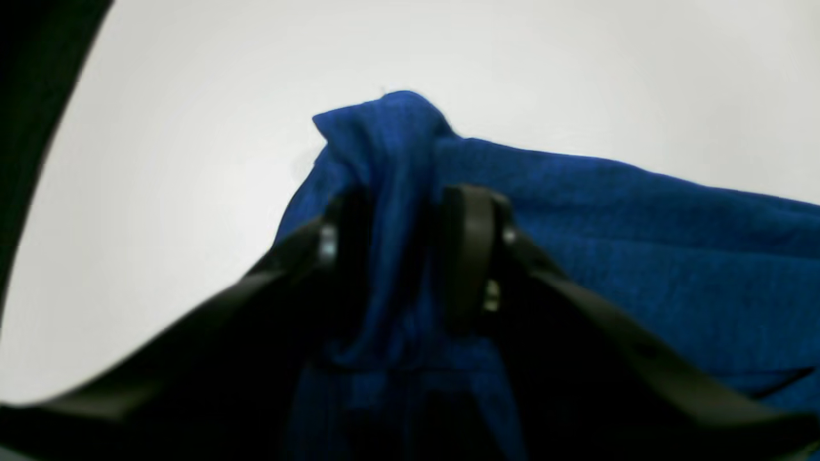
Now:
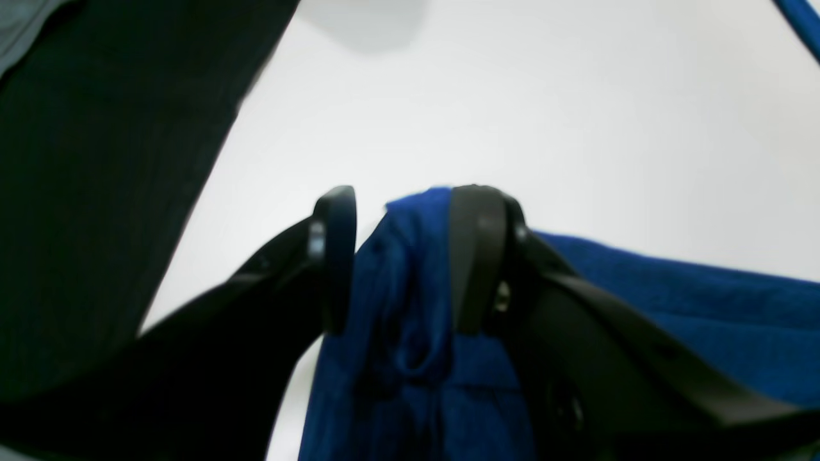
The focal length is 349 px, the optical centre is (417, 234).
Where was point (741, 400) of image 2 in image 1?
on the gripper
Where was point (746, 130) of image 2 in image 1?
[806, 20]
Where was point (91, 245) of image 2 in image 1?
out of view
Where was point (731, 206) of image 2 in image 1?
[788, 119]
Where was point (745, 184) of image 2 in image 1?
[805, 90]
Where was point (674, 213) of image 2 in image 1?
[717, 129]
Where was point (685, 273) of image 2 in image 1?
[735, 207]
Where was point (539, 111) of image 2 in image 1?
out of view
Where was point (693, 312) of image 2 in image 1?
[741, 259]
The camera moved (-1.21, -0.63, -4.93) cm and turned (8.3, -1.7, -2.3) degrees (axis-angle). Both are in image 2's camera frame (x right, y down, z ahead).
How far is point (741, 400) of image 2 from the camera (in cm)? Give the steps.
In image 1: it moves with the camera, so can't triangulate
Estimated depth ≈ 4.7 cm
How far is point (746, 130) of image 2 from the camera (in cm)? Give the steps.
In image 1: (806, 20)
Lens distortion: too large to triangulate
Estimated depth ≈ 22.4 cm
